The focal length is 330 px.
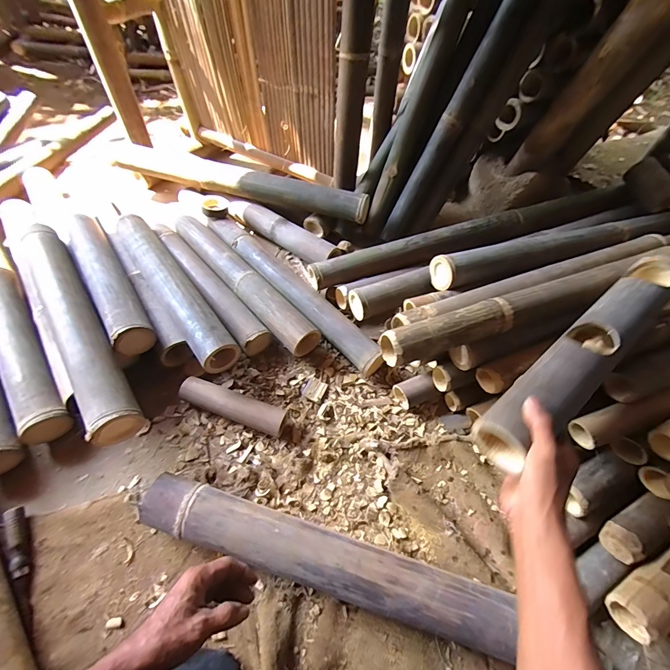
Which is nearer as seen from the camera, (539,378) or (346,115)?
(539,378)

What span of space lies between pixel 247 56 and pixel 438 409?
1010 millimetres

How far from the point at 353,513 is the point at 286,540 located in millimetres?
139

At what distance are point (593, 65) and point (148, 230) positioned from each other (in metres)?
1.118

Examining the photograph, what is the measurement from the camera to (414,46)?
108.6 cm

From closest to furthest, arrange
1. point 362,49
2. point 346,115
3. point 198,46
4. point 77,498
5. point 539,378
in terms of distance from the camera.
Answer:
point 539,378
point 77,498
point 362,49
point 346,115
point 198,46

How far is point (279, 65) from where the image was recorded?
0.838 metres

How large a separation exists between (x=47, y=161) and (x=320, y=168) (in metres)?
0.936

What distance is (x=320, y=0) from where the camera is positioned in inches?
27.46

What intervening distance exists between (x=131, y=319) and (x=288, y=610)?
58.4cm

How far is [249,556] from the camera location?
49.8 cm

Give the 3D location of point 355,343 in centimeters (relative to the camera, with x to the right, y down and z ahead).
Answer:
(4.4, 1.8, 73.1)

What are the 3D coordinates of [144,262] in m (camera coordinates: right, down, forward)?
(-0.437, -0.166, 0.766)

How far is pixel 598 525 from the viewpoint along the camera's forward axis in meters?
0.542

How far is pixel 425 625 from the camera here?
470 mm

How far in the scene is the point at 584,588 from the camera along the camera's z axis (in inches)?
20.10

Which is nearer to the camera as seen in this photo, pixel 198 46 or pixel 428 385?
pixel 428 385

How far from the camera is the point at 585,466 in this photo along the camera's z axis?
0.569 metres

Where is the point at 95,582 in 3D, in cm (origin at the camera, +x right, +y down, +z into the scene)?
(-37.6, 38.8, 52.7)

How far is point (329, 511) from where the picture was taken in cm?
59.7

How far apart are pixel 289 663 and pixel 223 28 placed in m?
1.329

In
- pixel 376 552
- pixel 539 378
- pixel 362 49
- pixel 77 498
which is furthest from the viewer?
pixel 362 49

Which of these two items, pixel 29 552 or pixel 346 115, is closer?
pixel 29 552
